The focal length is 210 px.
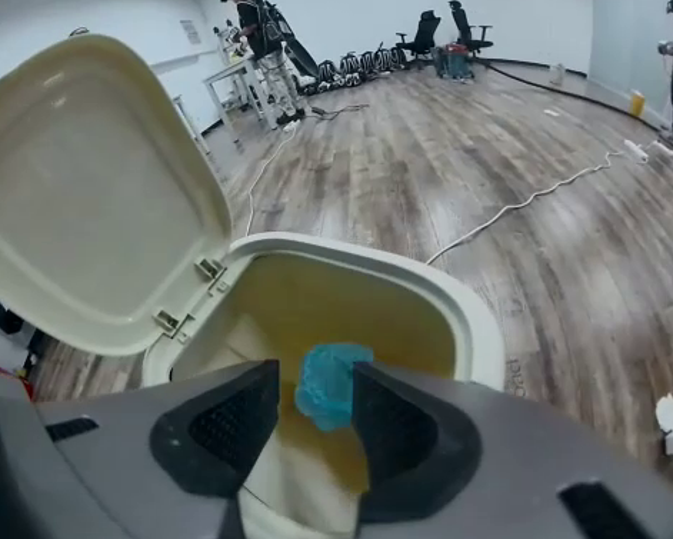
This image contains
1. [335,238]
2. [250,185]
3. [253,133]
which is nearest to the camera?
[335,238]

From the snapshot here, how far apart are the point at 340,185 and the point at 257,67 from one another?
177.3 cm

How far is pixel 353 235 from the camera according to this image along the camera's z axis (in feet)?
2.530

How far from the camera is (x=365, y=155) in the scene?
3.707 feet

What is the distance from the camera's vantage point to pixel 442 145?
1.041 m

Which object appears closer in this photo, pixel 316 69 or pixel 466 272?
pixel 466 272

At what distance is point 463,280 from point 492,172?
0.628 m

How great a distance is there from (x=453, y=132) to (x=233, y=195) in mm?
1446

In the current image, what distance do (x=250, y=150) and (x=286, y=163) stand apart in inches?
28.38

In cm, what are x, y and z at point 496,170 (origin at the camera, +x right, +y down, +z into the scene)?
(74.5, -43.1, 82.5)

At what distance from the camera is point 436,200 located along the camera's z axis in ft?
2.586

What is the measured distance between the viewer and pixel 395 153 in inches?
42.03

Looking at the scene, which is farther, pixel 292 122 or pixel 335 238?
pixel 292 122

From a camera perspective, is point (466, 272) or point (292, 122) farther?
point (292, 122)

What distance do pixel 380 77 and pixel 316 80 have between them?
1141mm

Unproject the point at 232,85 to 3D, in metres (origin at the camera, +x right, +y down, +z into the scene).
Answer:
(-2.234, -4.127, 3.476)

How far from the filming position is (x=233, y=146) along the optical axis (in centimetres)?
199.8

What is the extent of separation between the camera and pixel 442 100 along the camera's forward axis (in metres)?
1.521

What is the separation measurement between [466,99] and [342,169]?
156.7cm

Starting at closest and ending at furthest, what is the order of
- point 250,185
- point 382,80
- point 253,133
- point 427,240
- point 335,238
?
point 427,240
point 335,238
point 250,185
point 253,133
point 382,80

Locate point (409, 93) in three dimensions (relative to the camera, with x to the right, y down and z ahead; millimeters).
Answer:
(822, -1818, 1827)

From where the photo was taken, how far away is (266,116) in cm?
189.4

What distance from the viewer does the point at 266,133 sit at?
1.952 meters
